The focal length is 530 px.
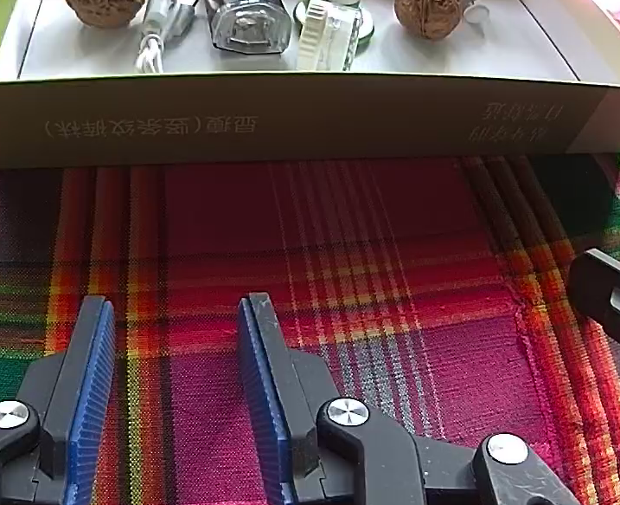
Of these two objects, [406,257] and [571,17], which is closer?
[406,257]

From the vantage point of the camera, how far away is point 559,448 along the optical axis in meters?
0.129

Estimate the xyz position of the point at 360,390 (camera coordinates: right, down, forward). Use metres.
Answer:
(0.013, 0.034, 0.129)

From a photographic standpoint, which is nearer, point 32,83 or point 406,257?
point 32,83

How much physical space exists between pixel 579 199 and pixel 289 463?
5.88 inches

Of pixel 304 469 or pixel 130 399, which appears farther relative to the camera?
pixel 130 399

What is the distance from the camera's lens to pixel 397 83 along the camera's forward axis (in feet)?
0.458

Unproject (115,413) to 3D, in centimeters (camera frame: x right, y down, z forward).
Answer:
(-4.3, 3.9, 11.4)

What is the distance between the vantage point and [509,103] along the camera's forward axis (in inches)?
6.11

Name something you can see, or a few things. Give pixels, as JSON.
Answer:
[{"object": "clear bottle", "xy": [244, 3]}]

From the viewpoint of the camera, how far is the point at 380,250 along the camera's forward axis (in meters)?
0.150

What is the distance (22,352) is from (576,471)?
0.149 m

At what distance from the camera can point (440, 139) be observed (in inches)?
6.46

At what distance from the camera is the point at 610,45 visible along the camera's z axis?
0.191 metres

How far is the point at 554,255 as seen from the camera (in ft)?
0.529

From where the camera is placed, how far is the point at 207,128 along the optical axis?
141 mm

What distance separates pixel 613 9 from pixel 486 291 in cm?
24.7

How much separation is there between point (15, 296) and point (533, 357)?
14.2 cm
